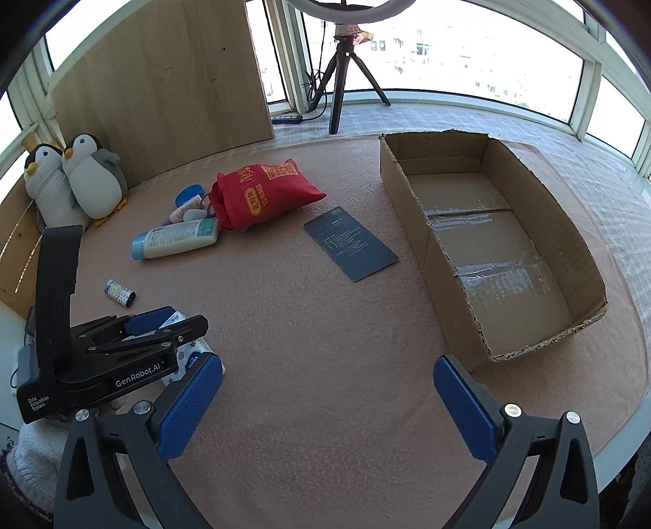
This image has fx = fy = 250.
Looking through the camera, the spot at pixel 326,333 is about 20.9 cm away.
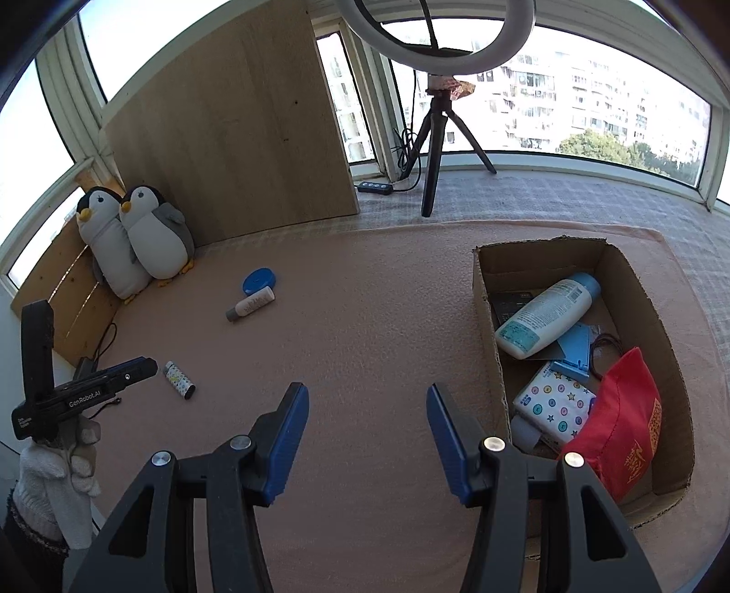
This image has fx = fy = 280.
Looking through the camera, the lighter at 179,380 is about 30.8 cm away.
